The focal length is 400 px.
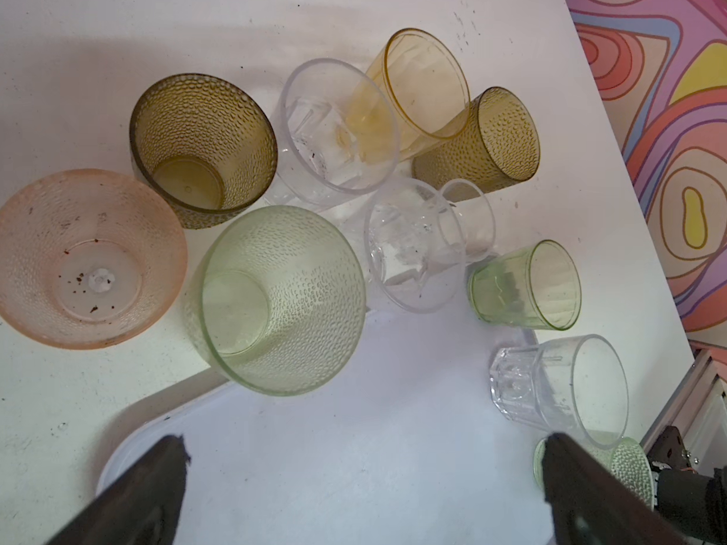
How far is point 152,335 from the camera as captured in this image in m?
0.248

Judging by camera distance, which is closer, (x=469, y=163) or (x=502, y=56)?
(x=469, y=163)

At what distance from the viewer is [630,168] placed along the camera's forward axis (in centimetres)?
67.6

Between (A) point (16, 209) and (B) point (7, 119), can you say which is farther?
(B) point (7, 119)

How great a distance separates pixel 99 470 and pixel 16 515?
1.41 inches

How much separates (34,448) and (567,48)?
74.9 cm

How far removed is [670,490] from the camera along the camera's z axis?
0.454 meters

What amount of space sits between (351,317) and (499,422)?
26.0cm

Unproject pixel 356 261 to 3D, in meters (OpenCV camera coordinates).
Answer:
(-0.004, -0.006, 0.198)

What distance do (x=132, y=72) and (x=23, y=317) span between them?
0.568 feet

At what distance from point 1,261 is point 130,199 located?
0.056 metres

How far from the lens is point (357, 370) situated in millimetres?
318

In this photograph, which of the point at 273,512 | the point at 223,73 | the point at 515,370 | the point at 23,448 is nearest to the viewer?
the point at 23,448

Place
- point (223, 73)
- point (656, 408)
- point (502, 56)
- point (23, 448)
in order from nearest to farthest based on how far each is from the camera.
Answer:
point (23, 448) → point (223, 73) → point (502, 56) → point (656, 408)

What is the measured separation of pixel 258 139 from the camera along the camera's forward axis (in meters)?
0.228

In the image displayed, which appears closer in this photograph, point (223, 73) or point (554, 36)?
point (223, 73)

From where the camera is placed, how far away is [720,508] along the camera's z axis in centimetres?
41.1

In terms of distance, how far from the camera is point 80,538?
0.223 feet

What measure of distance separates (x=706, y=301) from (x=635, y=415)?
0.902ft

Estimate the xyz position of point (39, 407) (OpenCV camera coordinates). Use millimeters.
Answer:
(-172, 66, 216)

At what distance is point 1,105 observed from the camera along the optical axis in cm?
22.0

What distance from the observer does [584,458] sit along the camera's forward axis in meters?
0.085

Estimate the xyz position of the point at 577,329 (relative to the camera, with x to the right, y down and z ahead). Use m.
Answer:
(0.260, 0.062, 0.487)
